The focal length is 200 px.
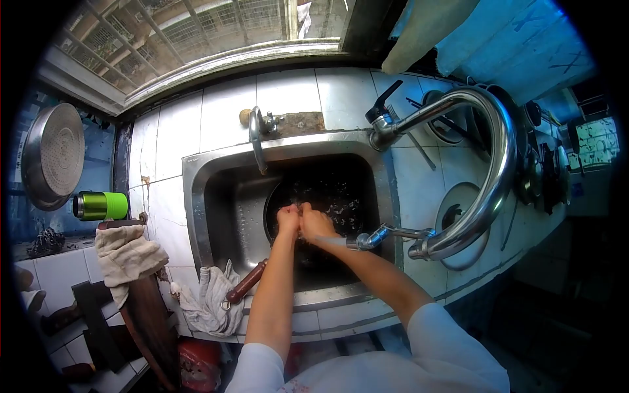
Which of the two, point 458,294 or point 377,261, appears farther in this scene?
point 458,294

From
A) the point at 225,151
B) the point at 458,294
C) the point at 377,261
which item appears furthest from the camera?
the point at 458,294

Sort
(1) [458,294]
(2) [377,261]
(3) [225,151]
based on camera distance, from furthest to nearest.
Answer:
(1) [458,294] > (3) [225,151] > (2) [377,261]

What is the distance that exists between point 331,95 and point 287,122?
129mm

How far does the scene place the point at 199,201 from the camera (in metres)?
0.43

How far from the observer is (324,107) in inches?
17.46

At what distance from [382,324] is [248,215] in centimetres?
52.9

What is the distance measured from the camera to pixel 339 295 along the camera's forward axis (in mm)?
444

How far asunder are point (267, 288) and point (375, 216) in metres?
0.30

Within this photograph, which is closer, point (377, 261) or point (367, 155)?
point (377, 261)

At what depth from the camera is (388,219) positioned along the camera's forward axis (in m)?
0.45

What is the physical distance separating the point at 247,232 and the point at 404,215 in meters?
0.48

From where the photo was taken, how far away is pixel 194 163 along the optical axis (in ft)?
1.34

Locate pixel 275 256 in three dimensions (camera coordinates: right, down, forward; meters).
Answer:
(-0.089, 0.114, 0.405)

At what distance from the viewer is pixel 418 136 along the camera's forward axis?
0.45m

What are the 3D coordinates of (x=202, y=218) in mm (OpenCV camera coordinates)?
(-278, 40, 427)

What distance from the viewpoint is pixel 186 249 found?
41.2cm

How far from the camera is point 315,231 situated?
1.465ft

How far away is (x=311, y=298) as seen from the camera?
444mm

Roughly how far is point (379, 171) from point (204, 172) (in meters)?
0.41

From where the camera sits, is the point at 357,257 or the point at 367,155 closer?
the point at 357,257

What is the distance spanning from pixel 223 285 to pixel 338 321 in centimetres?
29.5

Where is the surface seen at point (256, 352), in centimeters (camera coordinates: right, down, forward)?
(-9.0, 22.3, 22.8)
